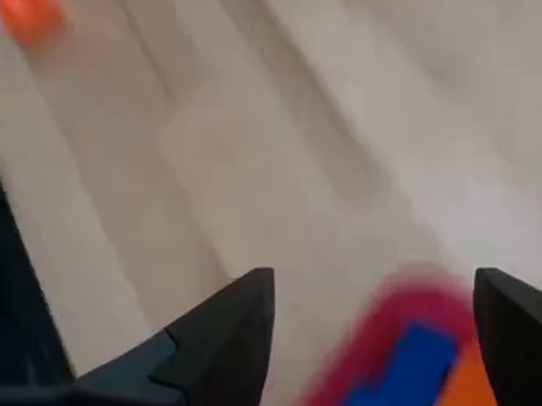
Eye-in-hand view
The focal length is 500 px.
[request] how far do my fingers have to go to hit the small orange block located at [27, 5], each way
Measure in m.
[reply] The small orange block located at [27, 5] is 0.187 meters left, 0.060 meters up and 0.216 meters forward.
